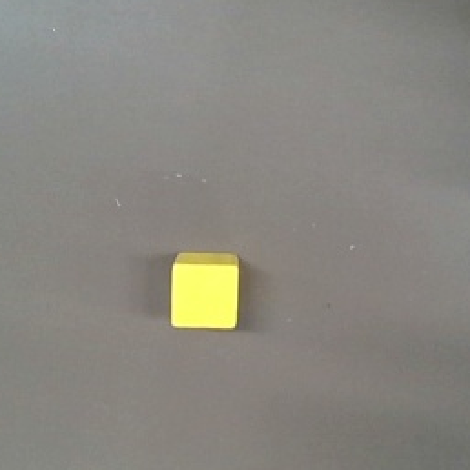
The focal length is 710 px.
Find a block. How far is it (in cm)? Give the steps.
Position in the image: (204, 290)
Endpoints: (170, 290), (239, 290)
Size in pixels = 239 − 170 = 69 px
Physical size ≈ 5.2 cm
Distance from the camera = focal length × physical size ÷ size in pixels = 710 × 5.2 ÷ 69 = 53.5 cm
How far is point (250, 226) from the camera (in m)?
0.575
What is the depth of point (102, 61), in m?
0.555
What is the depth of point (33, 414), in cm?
60.6
